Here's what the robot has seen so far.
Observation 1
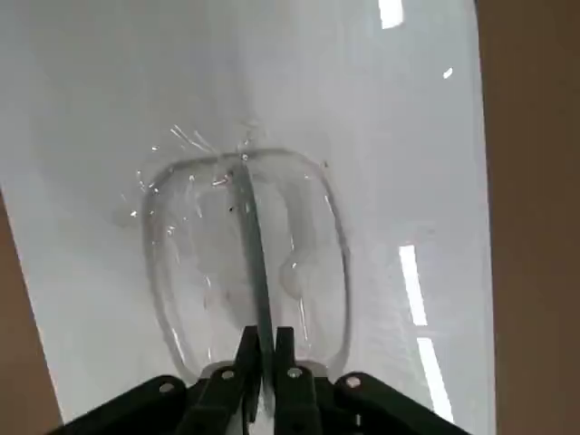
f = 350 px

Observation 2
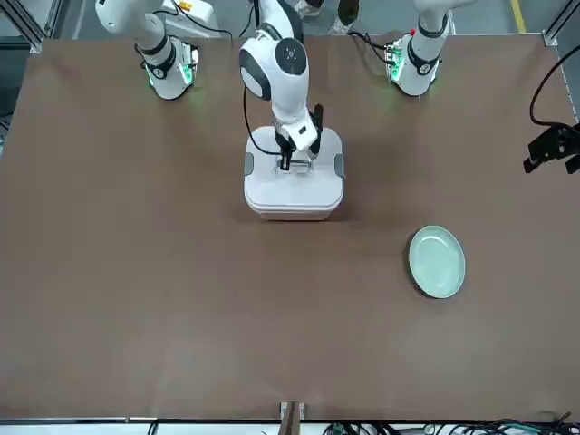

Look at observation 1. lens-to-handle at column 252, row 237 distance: 18.2 centimetres.
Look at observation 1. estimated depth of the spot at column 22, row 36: 17.1 centimetres.
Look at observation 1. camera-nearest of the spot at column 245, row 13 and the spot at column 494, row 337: The spot at column 245, row 13.
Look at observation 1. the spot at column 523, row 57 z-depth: 15.7 centimetres.
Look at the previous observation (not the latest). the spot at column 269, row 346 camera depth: 14.8 centimetres.
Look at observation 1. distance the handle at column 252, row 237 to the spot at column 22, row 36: 14.9 centimetres.
